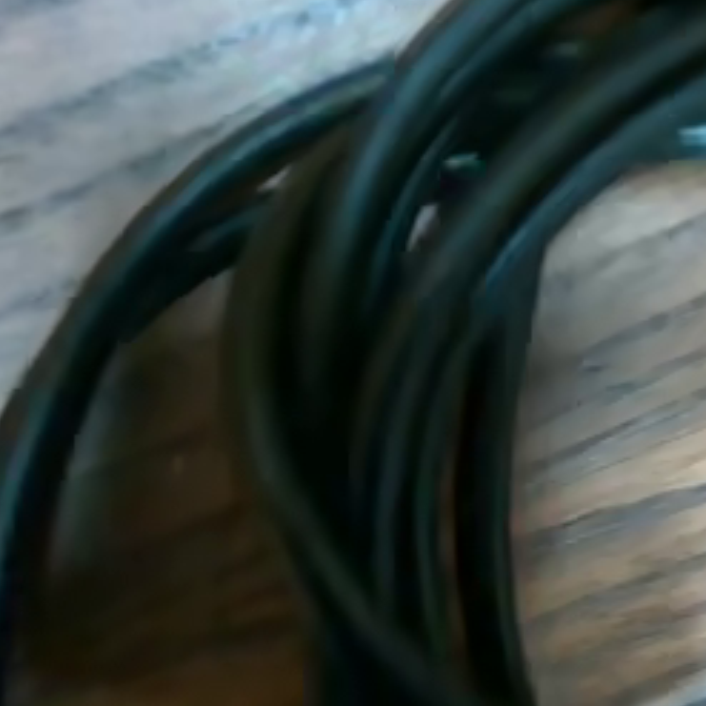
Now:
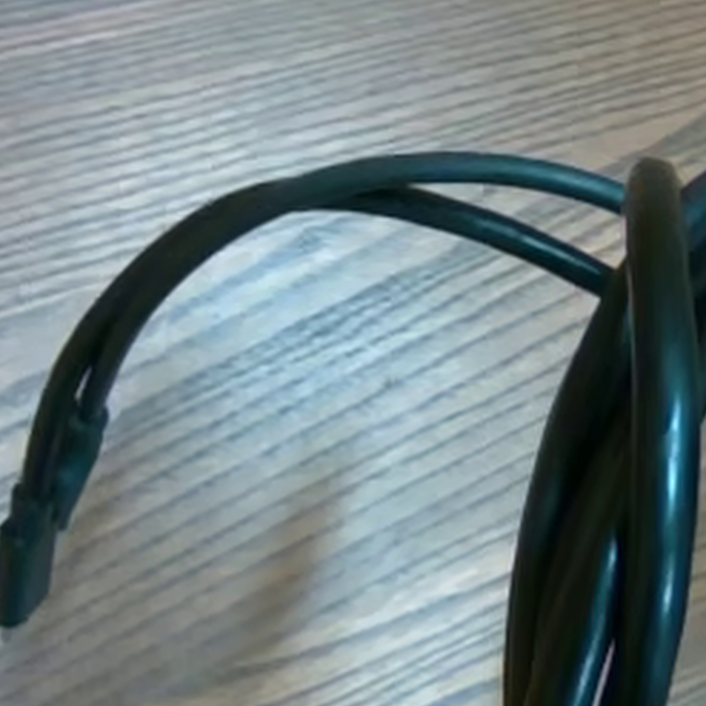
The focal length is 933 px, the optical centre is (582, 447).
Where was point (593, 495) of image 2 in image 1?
on the gripper
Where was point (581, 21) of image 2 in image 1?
out of view
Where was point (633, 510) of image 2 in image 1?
on the gripper
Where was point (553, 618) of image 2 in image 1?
on the gripper
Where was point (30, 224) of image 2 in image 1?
out of view
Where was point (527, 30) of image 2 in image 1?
out of view
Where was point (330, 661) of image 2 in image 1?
out of view
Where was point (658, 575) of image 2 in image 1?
moved
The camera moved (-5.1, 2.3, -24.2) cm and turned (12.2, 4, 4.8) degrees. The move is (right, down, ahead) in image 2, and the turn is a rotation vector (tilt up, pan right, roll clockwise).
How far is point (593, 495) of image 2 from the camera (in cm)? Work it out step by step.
In image 1: it moves with the camera, so can't triangulate
Estimated depth ≈ 8.8 cm
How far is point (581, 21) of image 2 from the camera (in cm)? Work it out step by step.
In image 1: out of view, so can't triangulate
Estimated depth ≈ 33.9 cm
